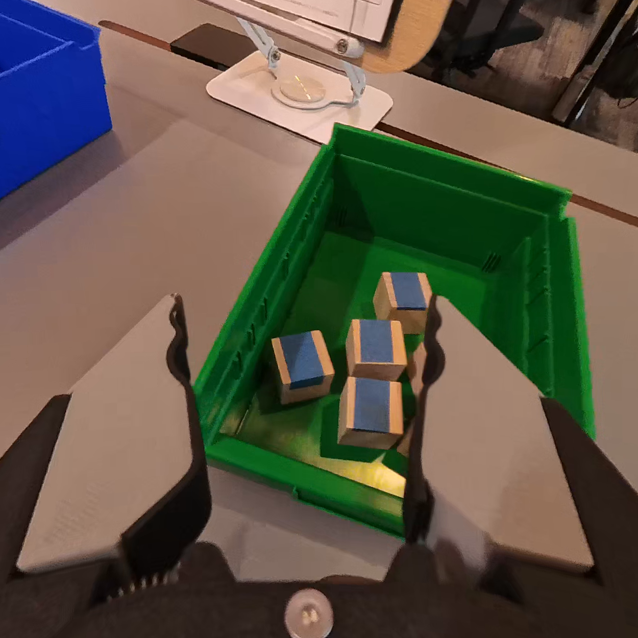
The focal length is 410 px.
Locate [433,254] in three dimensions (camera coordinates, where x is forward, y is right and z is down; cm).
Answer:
(43.6, 11.8, -6.7)

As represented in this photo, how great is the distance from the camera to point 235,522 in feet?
0.877

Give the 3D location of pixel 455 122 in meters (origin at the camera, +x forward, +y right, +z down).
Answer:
(0.597, 0.190, -0.276)

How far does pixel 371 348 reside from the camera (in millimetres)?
312

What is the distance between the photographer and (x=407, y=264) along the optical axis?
0.423m

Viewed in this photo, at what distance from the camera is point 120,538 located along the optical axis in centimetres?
5.9

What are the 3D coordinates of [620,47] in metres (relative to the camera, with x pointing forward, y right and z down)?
(1.644, 1.142, -1.030)

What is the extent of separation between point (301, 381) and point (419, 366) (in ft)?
0.318

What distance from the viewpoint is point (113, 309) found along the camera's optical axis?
0.348 meters

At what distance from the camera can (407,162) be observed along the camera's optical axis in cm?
37.5

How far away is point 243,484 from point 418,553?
24.7 centimetres

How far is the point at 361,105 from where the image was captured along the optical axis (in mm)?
581

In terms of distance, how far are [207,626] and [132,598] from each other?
0.41 inches

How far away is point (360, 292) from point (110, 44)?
1.783 ft

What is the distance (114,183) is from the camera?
1.429ft

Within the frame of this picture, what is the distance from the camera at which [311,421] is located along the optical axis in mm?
314
